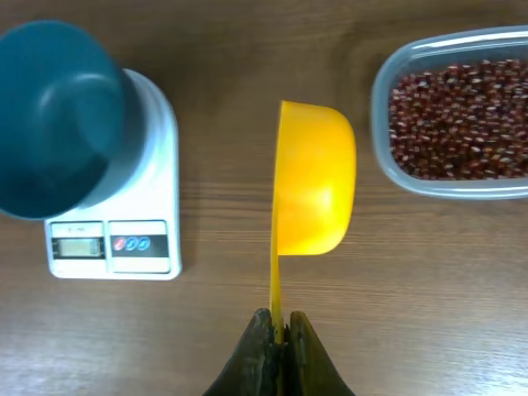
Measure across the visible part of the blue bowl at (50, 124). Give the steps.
Actual size ≈ 16.4 cm
Edge pixels: (18, 27), (74, 207)
Apparent size = sqrt((74 - 18)^2 + (207 - 27)^2) = 189 px
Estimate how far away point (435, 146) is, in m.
0.29
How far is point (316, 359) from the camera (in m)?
0.07
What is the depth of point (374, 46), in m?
0.35
